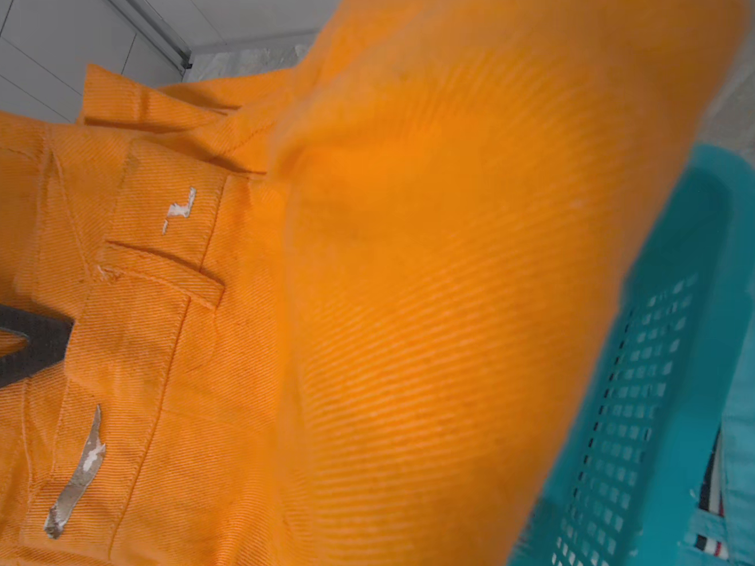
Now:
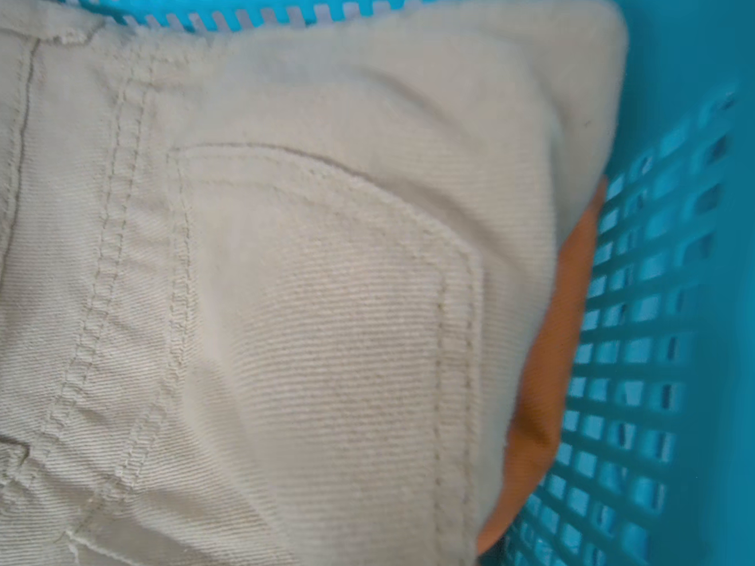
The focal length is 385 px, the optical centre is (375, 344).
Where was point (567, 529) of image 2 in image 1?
[616, 446]
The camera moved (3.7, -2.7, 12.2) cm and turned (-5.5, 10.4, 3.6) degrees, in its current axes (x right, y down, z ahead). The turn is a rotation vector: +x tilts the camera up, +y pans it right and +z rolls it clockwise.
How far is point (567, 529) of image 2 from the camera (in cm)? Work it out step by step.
In image 1: (616, 446)
Lens distortion: small, but non-square pixels can throw off triangulation
Depth ~ 11.1 cm
